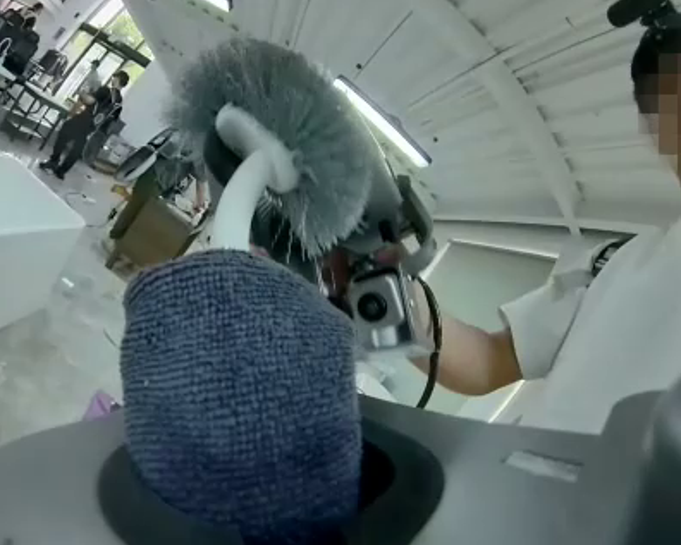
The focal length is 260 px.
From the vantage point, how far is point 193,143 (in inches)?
4.07

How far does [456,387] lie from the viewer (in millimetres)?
328

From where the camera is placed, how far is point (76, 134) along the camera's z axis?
1807 mm

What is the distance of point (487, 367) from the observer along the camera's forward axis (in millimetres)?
323

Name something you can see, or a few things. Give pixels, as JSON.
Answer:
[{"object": "bunched dark blue cloth", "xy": [243, 403]}]
